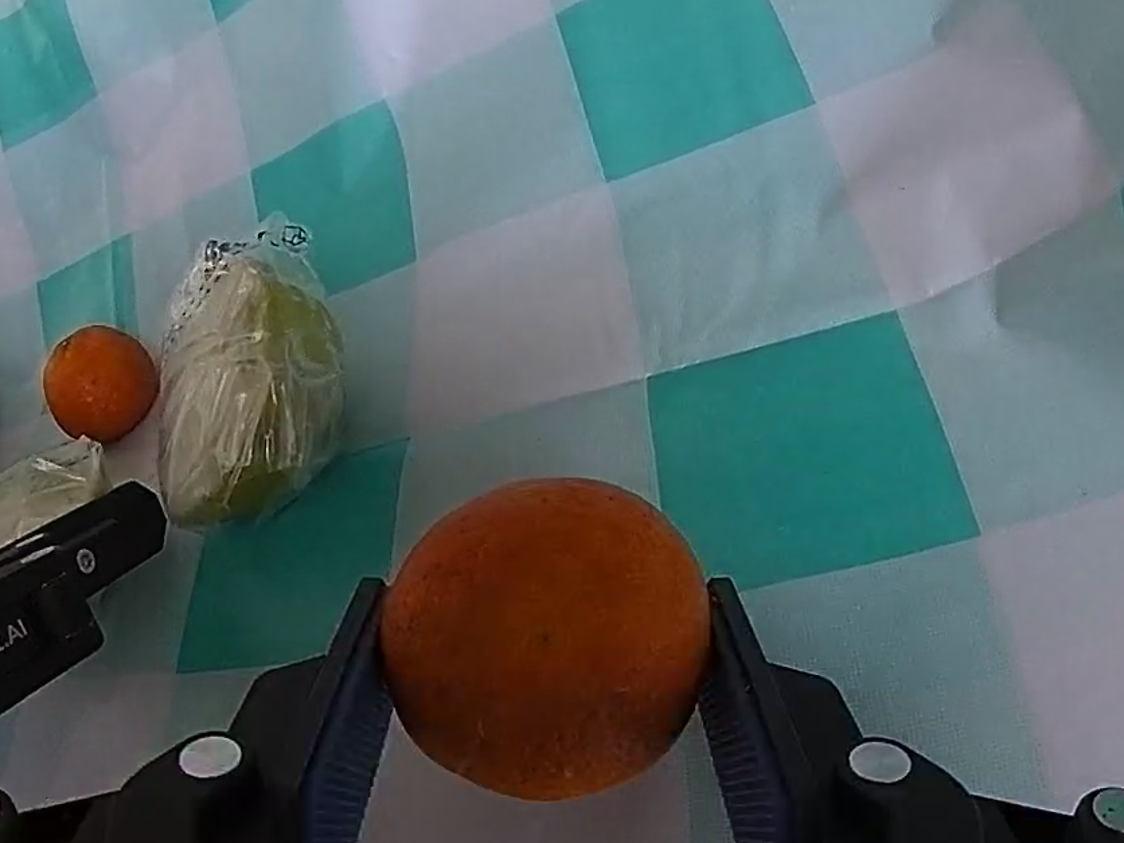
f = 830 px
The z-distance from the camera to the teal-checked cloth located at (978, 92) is 15.7 cm.
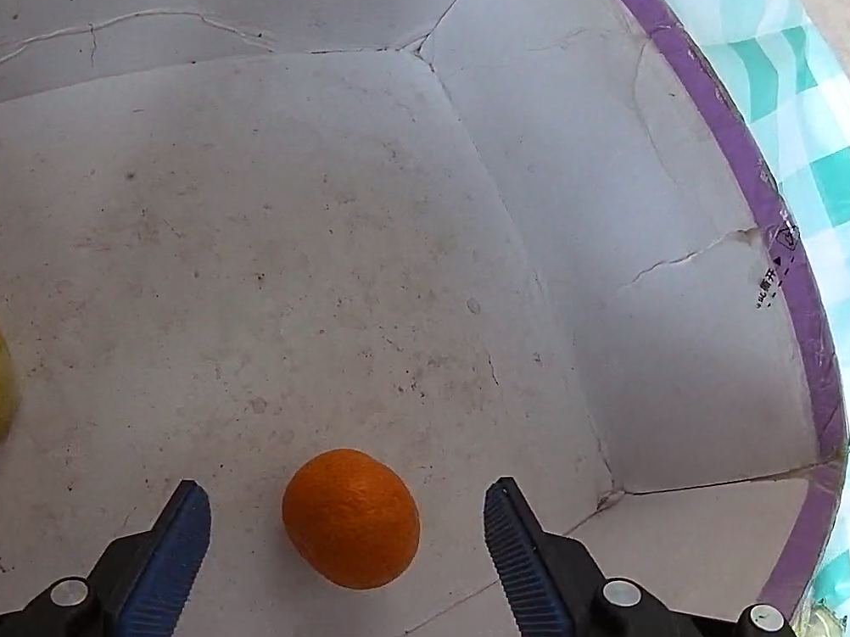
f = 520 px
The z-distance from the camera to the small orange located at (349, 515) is 13.7 cm.
